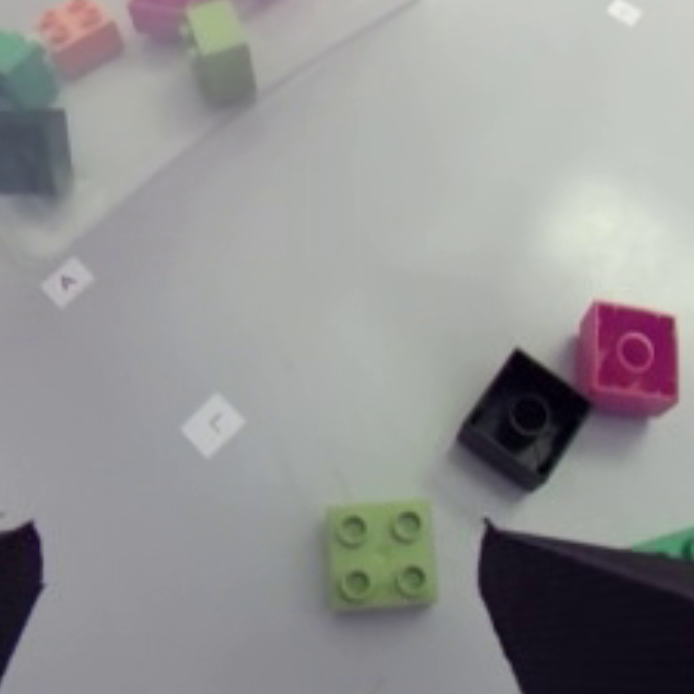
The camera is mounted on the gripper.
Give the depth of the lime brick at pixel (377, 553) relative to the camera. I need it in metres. 0.197 m
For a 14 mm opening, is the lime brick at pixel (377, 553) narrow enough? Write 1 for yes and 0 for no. 0
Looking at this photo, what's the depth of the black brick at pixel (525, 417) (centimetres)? 21.0 cm
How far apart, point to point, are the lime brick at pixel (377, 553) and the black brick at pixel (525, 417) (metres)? 0.064 m
